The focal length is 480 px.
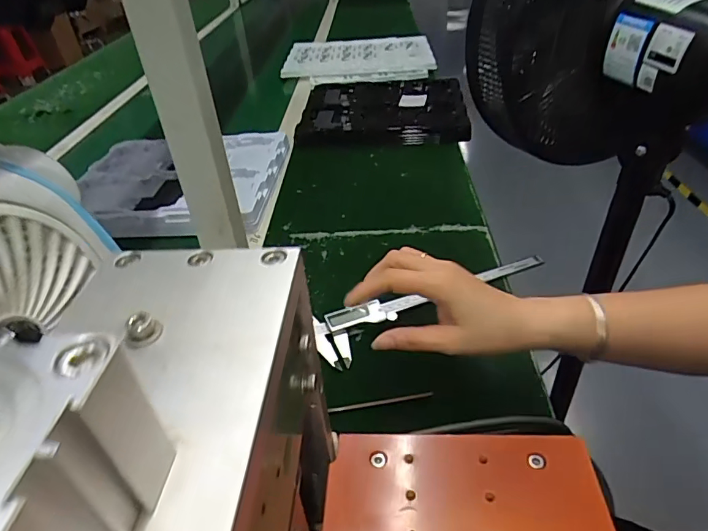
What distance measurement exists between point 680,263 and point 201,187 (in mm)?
2086

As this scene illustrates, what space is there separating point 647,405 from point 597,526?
66.5 centimetres

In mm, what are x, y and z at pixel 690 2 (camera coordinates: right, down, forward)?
(329, -257, 462)

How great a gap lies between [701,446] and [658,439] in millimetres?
60

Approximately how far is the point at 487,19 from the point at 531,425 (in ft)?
1.553

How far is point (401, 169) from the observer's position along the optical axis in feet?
2.563

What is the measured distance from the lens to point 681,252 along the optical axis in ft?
6.376

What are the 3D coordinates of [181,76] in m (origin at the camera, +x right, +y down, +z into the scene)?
(-0.147, -0.161, 0.409)

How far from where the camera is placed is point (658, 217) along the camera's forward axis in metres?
0.600

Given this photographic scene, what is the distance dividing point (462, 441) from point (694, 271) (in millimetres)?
2106

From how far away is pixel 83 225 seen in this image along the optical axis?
1.205 feet

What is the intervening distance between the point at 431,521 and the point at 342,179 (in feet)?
1.881

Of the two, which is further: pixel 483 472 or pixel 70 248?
pixel 70 248

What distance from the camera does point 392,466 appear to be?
0.257 m

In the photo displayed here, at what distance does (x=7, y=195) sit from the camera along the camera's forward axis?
1.017 feet

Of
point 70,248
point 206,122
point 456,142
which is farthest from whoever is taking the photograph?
point 456,142

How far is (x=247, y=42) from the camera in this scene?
223.1cm

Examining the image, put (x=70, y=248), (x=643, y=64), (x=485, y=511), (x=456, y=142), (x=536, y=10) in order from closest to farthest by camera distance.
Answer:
1. (x=485, y=511)
2. (x=70, y=248)
3. (x=643, y=64)
4. (x=536, y=10)
5. (x=456, y=142)

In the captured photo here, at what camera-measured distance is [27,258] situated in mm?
322

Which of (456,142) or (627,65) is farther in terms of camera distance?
(456,142)

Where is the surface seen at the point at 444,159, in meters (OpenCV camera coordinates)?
(0.153, -0.181, 0.808)

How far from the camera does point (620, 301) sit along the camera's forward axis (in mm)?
387

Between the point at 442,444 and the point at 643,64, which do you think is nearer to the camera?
the point at 442,444
